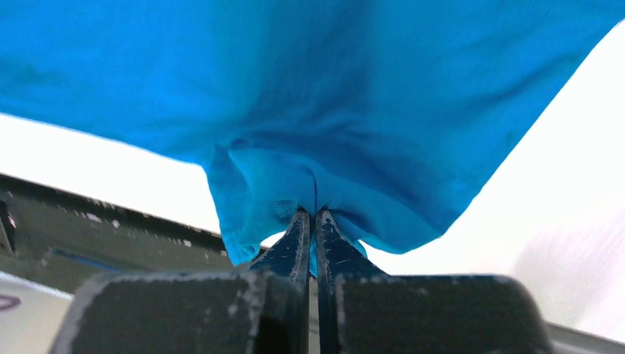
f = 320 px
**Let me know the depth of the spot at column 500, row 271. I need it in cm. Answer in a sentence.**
From the viewpoint of this photo, the spot at column 500, row 271 is 23.3 cm away.

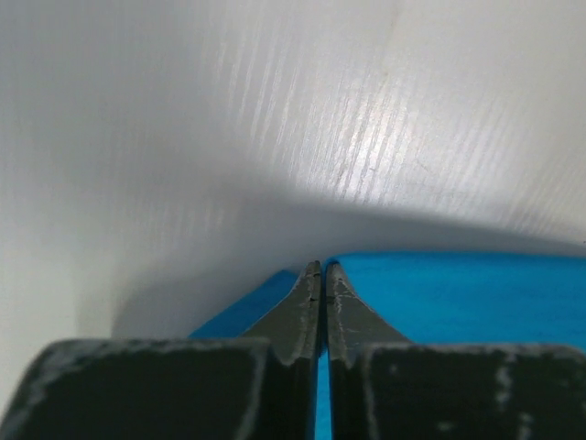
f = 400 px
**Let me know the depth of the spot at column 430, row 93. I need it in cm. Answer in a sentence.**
From the viewpoint of this photo, the spot at column 430, row 93 is 14.4 cm away.

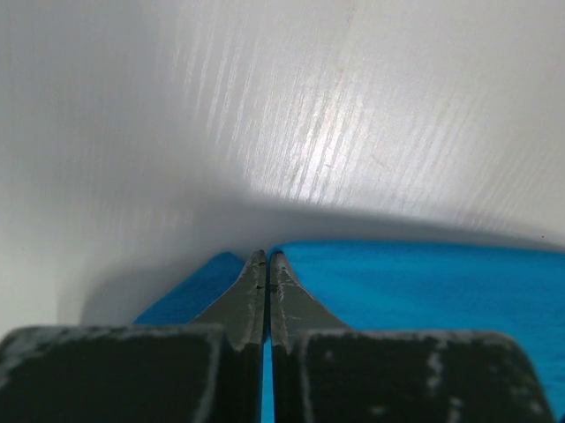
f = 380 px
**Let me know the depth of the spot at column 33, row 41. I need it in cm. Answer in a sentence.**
From the viewpoint of this photo, the spot at column 33, row 41 is 10.8 cm away.

